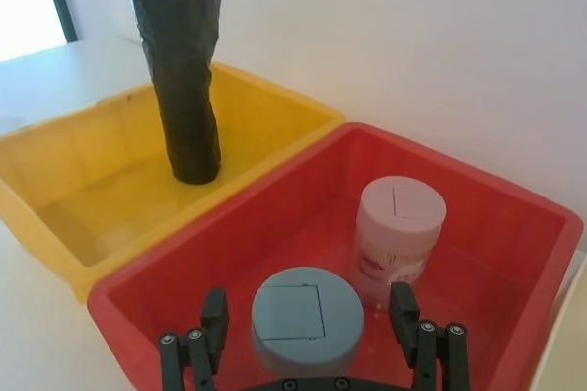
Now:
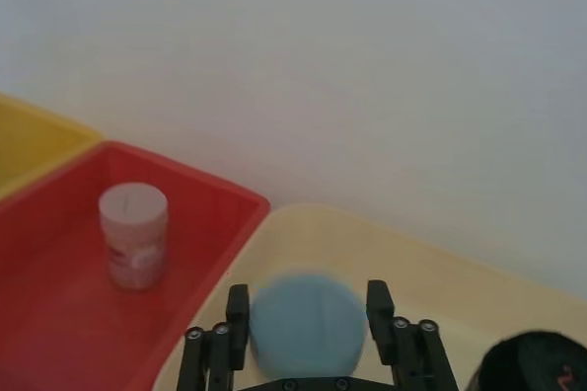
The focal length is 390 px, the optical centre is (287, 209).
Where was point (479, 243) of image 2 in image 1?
out of view
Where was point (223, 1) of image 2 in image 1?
out of view
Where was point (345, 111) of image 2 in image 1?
out of view
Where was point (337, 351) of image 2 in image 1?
moved
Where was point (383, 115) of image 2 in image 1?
out of view
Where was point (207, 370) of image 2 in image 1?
on the gripper
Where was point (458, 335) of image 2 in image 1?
out of view
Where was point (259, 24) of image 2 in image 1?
out of view
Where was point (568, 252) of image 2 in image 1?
out of view
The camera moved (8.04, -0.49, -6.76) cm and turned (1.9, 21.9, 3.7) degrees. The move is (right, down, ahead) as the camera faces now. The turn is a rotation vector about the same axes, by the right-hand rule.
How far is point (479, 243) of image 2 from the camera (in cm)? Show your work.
In image 1: out of view, so can't triangulate
Depth by eye ≈ 37.6 cm
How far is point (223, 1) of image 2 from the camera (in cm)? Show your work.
In image 1: out of view, so can't triangulate
Depth by eye ≈ 32.7 cm
